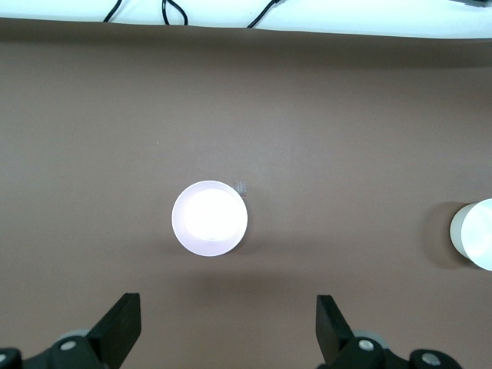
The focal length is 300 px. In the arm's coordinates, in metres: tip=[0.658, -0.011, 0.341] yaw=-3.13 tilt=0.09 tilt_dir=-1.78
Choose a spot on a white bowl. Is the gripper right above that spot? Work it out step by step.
White bowl: at (209, 211)
Spot straight below the gripper: (239, 224)
Error right in the picture ≈ -0.051 m
Error up in the picture ≈ 0.023 m
Picture right, in the arm's axes = (cos(yaw), sin(yaw)) = (cos(-3.13), sin(-3.13)) = (-1.000, -0.012)
Picture up, in the arm's axes = (-sin(yaw), cos(yaw)) = (0.012, -1.000)
Move = error right × picture right + error up × picture up = -0.051 × (-1.000, -0.012) + 0.023 × (0.012, -1.000) = (0.051, -0.022) m
Goal = tip + move = (0.658, -0.011) + (0.051, -0.022) = (0.709, -0.033) m
Length of the move = √(0.051² + (-0.022)²) = 0.056 m
Lined up (within 0.02 m)? 0.056 ≥ 0.02, so no
